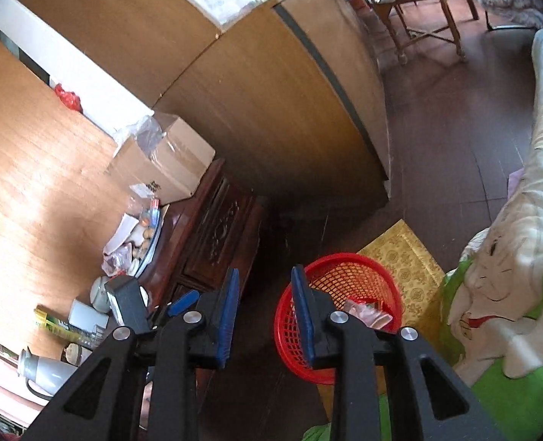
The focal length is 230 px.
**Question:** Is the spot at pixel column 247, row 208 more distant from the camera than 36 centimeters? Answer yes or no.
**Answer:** yes

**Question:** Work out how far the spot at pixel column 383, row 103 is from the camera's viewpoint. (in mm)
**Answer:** 879 millimeters

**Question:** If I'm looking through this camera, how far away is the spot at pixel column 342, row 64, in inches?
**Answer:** 19.6 inches

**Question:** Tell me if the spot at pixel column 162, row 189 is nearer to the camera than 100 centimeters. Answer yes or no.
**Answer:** yes

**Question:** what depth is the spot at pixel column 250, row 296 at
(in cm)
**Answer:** 91.7 centimeters

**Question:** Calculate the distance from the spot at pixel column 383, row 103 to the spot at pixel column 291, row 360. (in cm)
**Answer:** 104.6 centimeters

